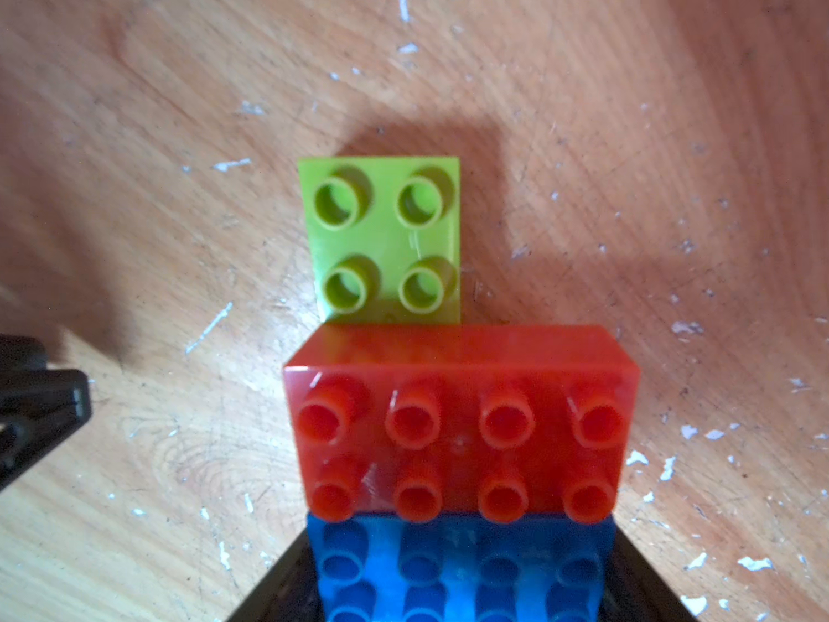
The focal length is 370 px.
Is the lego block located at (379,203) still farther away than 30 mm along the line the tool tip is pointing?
no
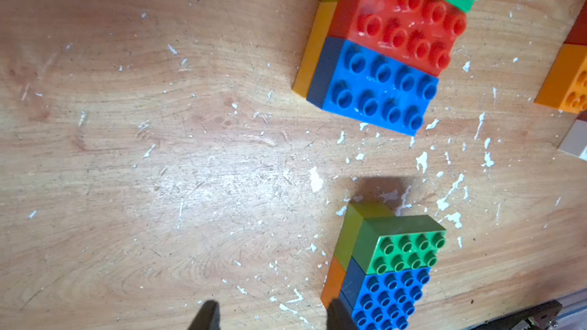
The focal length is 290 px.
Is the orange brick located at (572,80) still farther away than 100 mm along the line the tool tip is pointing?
yes
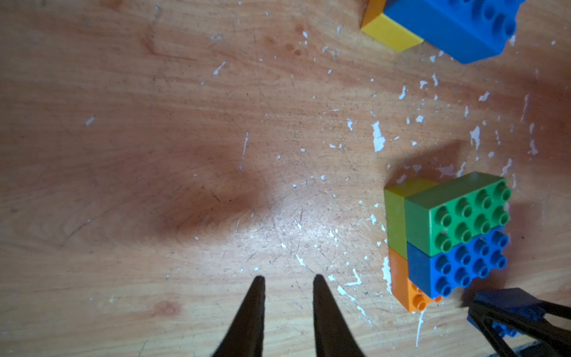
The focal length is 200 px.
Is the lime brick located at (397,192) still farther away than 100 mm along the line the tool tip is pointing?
no
